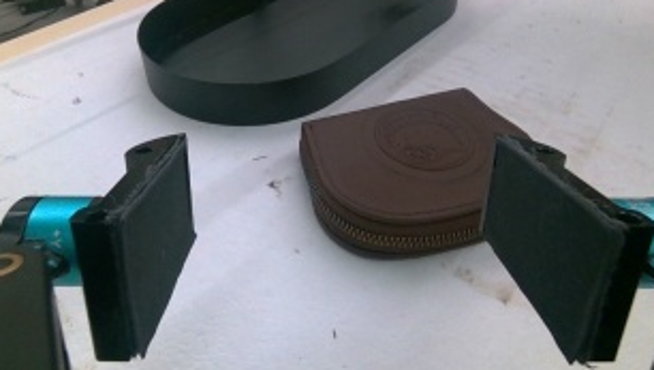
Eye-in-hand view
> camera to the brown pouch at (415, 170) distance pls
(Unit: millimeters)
roughly 210 millimeters
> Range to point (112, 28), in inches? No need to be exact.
roughly 14 inches
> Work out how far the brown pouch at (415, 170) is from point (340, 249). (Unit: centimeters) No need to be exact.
roughly 5 centimeters
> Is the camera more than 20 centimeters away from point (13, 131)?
yes
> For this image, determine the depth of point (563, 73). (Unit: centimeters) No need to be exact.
roughly 32 centimeters
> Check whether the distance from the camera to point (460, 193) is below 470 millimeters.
yes
